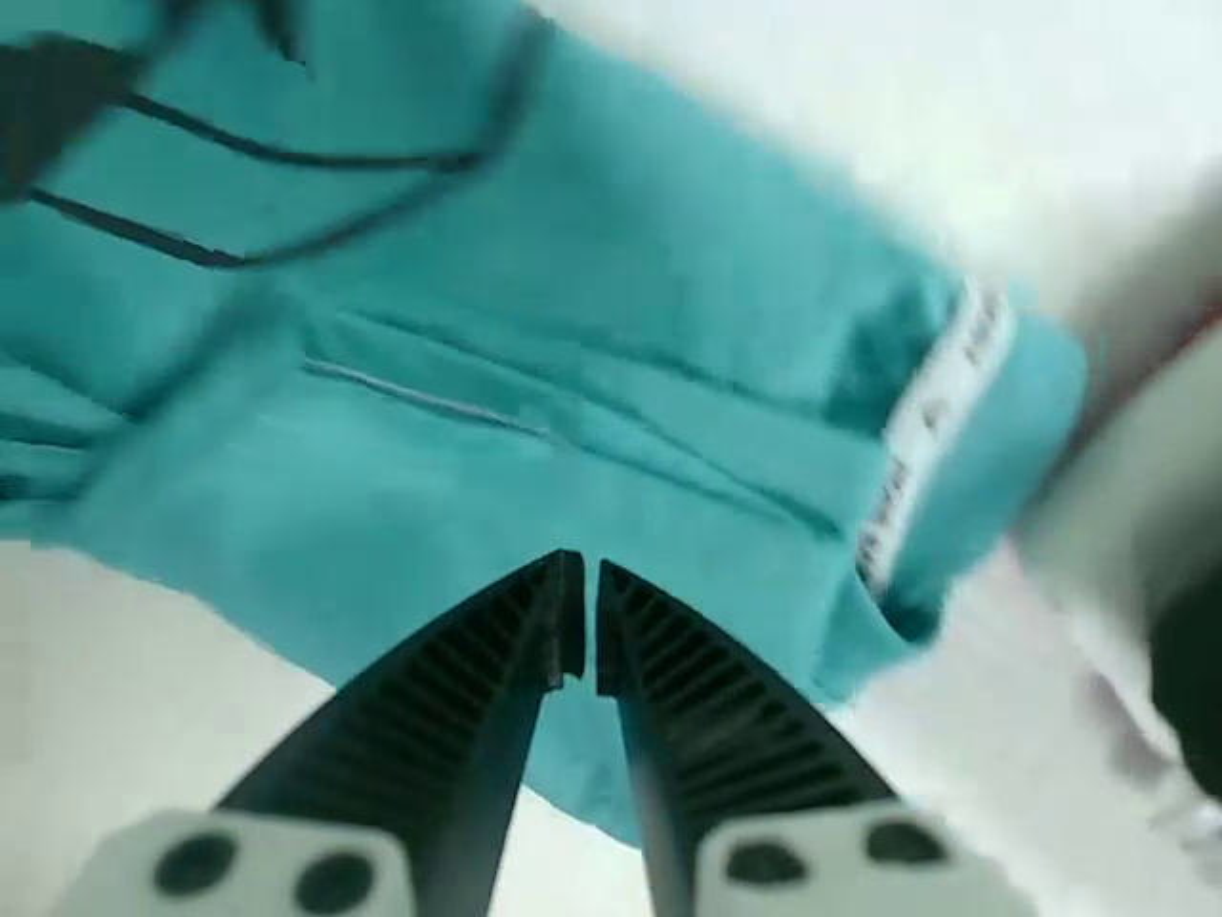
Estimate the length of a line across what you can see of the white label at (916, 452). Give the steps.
Real size ≈ 5.6 cm
Edge pixels: (858, 569), (997, 291)
Apparent size = √((997 − 858)² + (569 − 291)²) = 311 px
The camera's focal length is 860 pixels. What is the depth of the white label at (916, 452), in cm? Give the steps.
Distance from the camera = focal length × real size ÷ apparent size = 860 × 5.6 ÷ 311 = 15.5 cm
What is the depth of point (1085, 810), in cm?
19.3
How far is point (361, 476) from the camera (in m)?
0.158
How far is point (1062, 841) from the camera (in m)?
0.195
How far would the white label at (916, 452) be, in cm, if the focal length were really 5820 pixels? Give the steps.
Distance from the camera = focal length × real size ÷ apparent size = 5820 × 5.6 ÷ 311 = 104.8 cm
